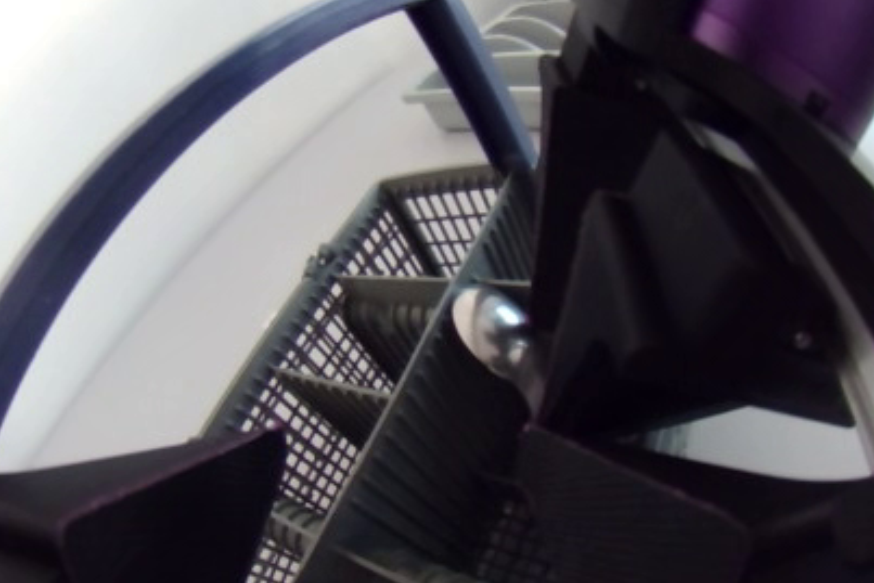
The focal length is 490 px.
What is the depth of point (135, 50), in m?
0.50
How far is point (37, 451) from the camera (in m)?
0.45
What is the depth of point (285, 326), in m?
0.19
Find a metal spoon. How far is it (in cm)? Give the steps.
Position in the image: (491, 321)
Edge pixels: (485, 365), (528, 322)
Size in pixels = sqrt((528 - 485)^2 + (365 - 322)^2) = 61 px
Actual size: about 1.8 cm
Distance from the camera = focal length * actual size / size in pixels = 490 * 1.8 / 61 = 14.5 cm
